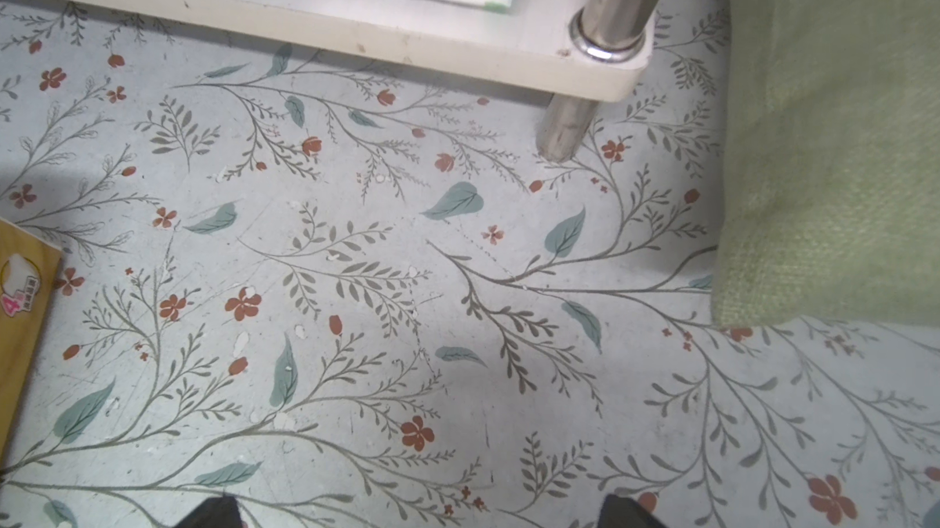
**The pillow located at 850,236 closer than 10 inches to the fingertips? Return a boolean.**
True

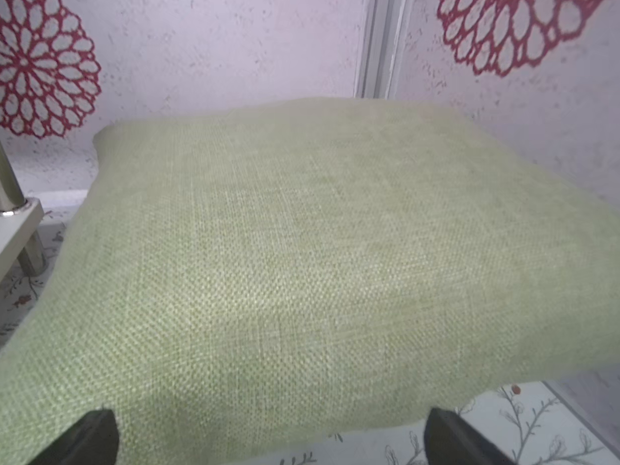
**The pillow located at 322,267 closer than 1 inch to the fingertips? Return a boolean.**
False

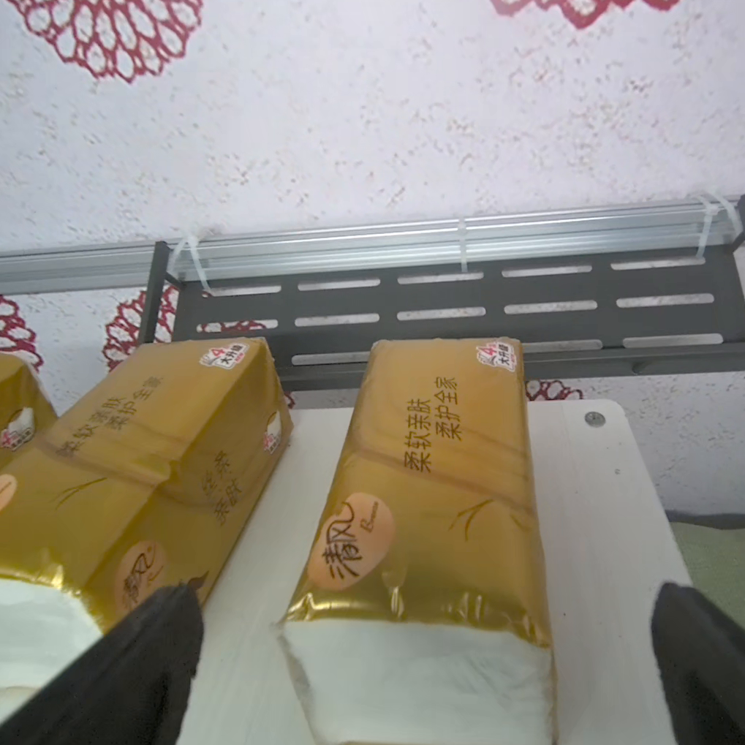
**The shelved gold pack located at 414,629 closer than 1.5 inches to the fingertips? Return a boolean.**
False

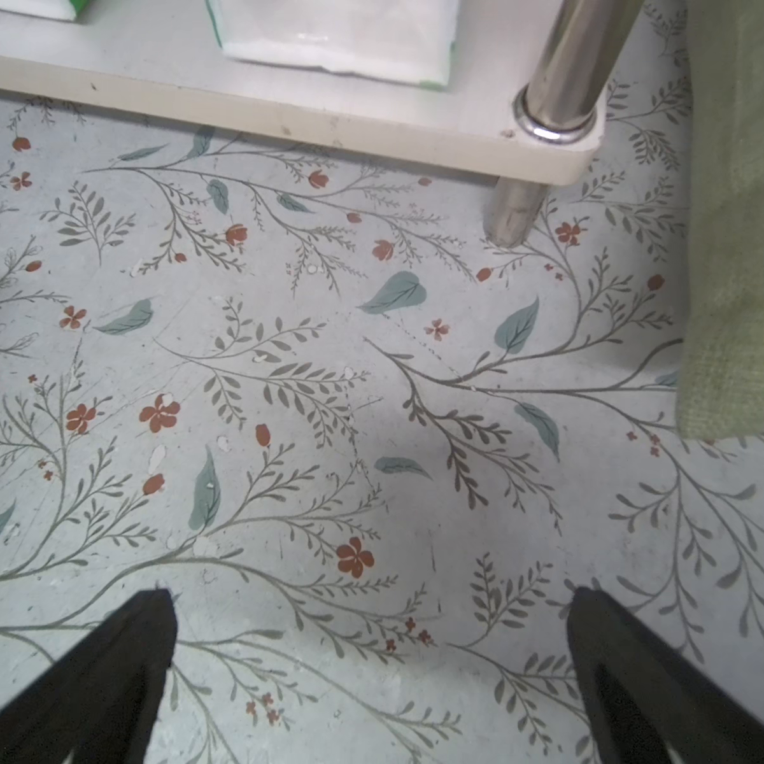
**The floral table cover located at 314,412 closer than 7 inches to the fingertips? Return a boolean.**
True

